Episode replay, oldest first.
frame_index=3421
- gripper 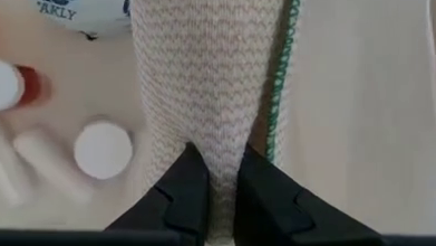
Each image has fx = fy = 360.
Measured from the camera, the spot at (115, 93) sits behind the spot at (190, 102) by 22.1 cm.
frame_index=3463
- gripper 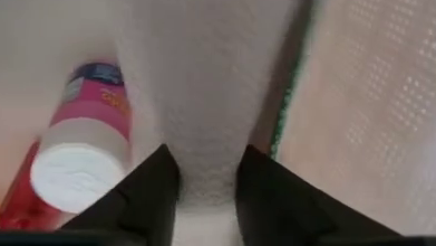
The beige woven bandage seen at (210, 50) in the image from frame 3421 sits 8.4 cm from the camera.
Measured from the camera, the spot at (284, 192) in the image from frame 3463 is 7.6 cm away.
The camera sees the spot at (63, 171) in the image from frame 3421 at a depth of 29.7 cm.
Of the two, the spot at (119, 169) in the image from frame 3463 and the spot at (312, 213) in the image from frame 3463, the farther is the spot at (119, 169) in the image from frame 3463.
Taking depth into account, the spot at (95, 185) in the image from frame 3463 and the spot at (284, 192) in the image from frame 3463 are 10.5 cm apart.
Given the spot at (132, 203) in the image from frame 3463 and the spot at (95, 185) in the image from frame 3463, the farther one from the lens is the spot at (95, 185) in the image from frame 3463.
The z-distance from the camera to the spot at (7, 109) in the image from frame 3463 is 20.2 cm.
